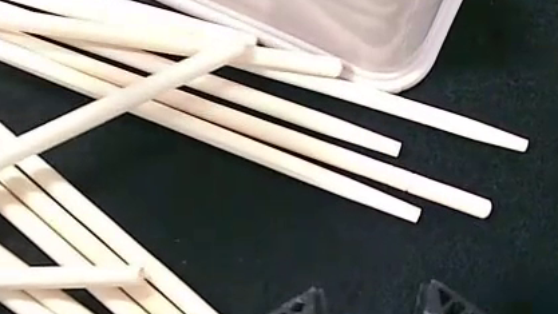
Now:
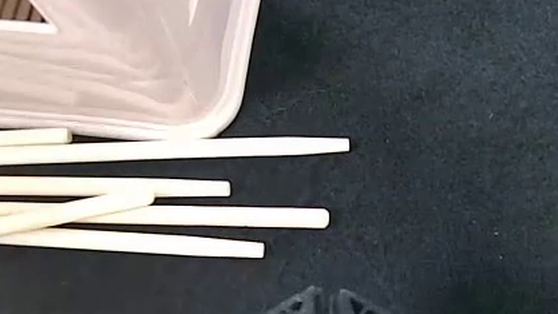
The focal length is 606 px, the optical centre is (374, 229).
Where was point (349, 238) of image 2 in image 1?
[501, 237]
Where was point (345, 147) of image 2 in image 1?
[523, 148]
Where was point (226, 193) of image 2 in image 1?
[395, 152]
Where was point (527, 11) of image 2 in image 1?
out of view
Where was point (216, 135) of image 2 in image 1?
[398, 92]
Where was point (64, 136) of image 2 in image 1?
[253, 45]
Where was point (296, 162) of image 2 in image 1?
[469, 145]
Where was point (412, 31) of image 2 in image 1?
out of view
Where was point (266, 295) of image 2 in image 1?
[407, 266]
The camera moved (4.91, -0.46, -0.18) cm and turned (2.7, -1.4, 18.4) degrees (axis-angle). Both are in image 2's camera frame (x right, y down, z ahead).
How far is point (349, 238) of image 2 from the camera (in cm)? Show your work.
In image 1: (501, 237)
Lens distortion: small
Without the rotation = (501, 237) rotated by (-2.7, 1.4, -18.4) degrees = (517, 222)
Disparity in x = 517 - 349 = 168 px
Pixels from centre = 517 - 374 = 143 px
Depth = (focal length * move right - pixels from centre * move ahead) / disparity = (606 * 4.91 - 143 * (-0.18)) / 168 = (2975.46 - (-25.74)) / 168 = 3001.2 / 168 = 17.9 cm
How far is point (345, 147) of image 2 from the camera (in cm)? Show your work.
In image 1: (523, 148)
Lens distortion: small
Without the rotation = (523, 148) rotated by (-2.7, 1.4, -18.4) degrees = (509, 131)
Disparity in x = 509 - 345 = 164 px
Pixels from centre = 509 - 374 = 135 px
Depth = (focal length * move right - pixels from centre * move ahead) / disparity = (606 * 4.91 - 135 * (-0.18)) / 164 = (2975.46 - (-24.3)) / 164 = 2999.76 / 164 = 18.3 cm
